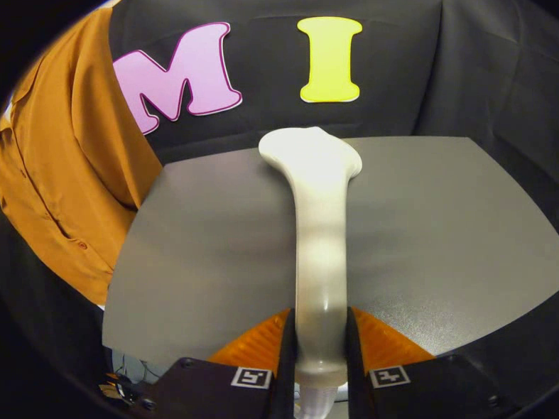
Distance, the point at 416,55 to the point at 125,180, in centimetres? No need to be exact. 75 centimetres.
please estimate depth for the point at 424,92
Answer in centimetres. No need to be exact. 53 centimetres.
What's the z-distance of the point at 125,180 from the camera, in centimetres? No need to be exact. 26 centimetres.
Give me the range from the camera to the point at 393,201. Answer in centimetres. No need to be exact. 22 centimetres.
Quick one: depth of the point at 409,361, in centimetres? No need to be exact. 7 centimetres.
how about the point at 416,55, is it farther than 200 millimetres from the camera Yes.
